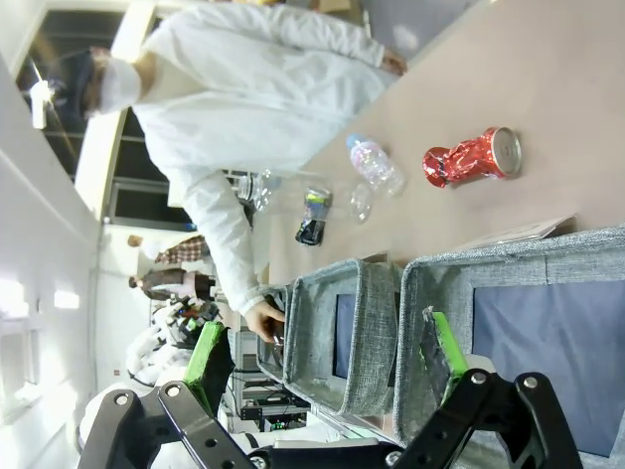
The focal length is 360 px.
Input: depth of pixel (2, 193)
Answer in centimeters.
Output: Around 221 cm.
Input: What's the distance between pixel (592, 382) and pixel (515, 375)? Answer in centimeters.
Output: It comes to 10 cm.
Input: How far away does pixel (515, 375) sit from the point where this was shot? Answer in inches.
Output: Its depth is about 13 in.
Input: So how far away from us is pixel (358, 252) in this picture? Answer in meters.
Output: 0.67 m, roughly.
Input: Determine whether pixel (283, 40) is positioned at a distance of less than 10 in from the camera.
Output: no
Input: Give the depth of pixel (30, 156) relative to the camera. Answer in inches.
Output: Looks like 107 in.
